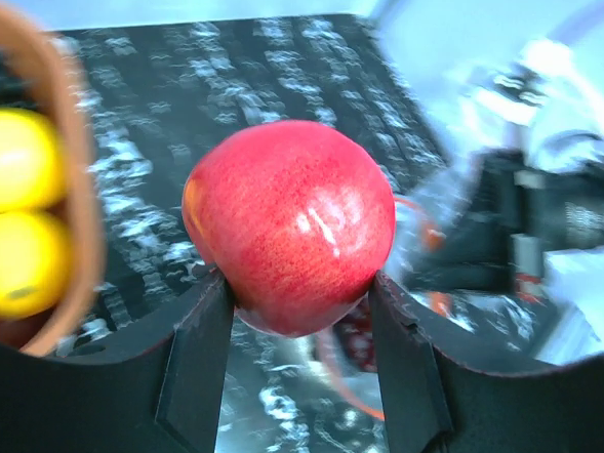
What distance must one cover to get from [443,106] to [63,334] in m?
0.80

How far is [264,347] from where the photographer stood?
45.8 centimetres

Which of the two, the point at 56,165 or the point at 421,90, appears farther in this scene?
the point at 421,90

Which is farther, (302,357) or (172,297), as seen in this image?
(302,357)

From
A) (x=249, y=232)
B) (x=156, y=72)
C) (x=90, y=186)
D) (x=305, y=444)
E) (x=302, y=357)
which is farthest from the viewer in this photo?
(x=156, y=72)

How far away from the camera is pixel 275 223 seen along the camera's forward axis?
121mm

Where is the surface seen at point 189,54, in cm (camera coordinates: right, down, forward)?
(-16.2, -24.8, 57.7)

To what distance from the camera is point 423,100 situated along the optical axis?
0.80m

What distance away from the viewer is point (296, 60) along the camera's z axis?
68.3cm

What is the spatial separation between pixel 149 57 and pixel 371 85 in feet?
1.32

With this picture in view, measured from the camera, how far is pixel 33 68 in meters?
0.32

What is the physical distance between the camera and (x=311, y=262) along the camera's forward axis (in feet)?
0.40

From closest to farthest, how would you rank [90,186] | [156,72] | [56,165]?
[90,186], [56,165], [156,72]

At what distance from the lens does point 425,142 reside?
762 millimetres

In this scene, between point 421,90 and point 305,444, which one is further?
point 421,90

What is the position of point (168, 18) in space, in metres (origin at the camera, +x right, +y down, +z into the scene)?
(-0.193, -0.301, 0.578)

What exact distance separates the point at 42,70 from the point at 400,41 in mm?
742

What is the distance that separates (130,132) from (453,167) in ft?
1.89

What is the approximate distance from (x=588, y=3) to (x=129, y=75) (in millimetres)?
688

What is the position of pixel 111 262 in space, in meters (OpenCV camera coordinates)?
(-0.199, 0.038, 0.418)

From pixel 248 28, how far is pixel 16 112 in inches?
17.90

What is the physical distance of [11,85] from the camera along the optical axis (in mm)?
309

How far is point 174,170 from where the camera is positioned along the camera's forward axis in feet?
1.62
